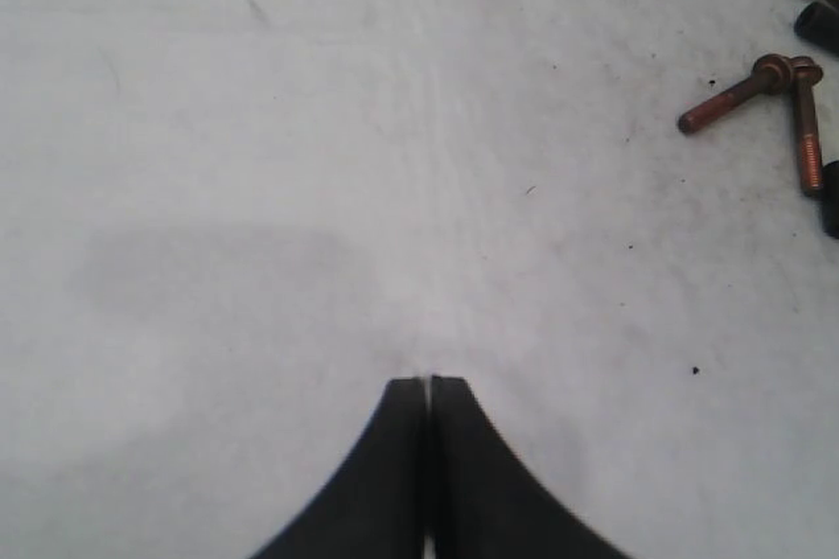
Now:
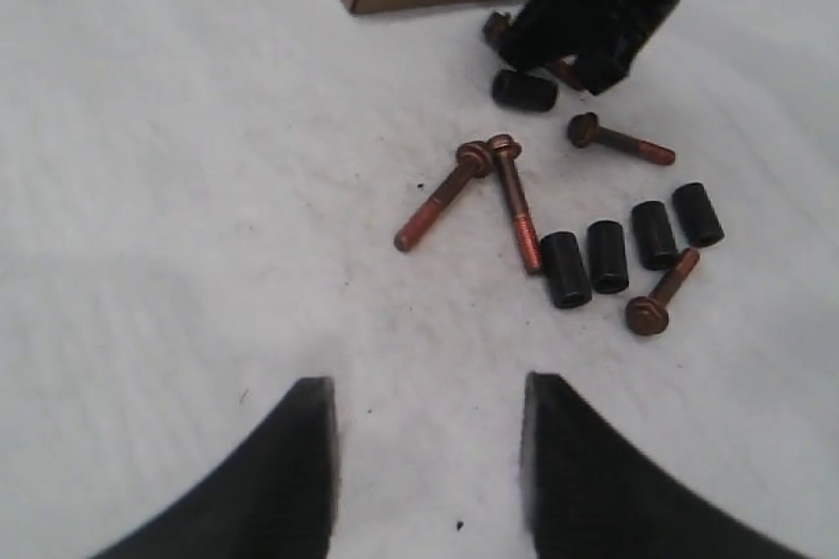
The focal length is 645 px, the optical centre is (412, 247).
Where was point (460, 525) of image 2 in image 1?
[697, 370]
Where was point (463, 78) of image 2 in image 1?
[768, 5]
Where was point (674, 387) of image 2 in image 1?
out of view
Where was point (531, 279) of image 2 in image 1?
[805, 199]
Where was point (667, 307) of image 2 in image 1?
out of view
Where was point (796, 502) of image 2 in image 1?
out of view
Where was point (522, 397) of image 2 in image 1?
[778, 293]
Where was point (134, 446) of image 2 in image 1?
[437, 196]
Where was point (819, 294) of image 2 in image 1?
out of view
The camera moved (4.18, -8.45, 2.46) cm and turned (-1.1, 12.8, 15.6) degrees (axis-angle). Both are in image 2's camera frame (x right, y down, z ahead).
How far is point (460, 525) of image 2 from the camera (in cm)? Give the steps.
Same point in image 1: (697, 370)
Lens distortion: small
Without the rotation = (697, 370) rotated by (1.1, -12.8, -15.6) degrees = (558, 293)
Disparity in y = 293 - 525 = -232 px
Pixels from centre = 293 - 247 = 46 px
Depth = (focal length * move down - pixels from centre * move ahead) / disparity = (645 * (-8.45) - 46 * 2.46) / (-232) = (-5450.25 - 113.16) / (-232) = -5563.41 / (-232) = 24.0 cm
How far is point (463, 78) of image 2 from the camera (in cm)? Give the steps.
Same point in image 1: (768, 5)
Lens distortion: small
Without the rotation = (768, 5) rotated by (1.1, -12.8, -15.6) degrees = (530, -52)
Disparity in y = -52 - 78 = -130 px
Pixels from centre = -52 - 247 = -299 px
Depth = (focal length * move down - pixels from centre * move ahead) / disparity = (645 * (-8.45) - (-299) * 2.46) / (-130) = (-5450.25 - (-735.54)) / (-130) = -4714.71 / (-130) = 36.3 cm
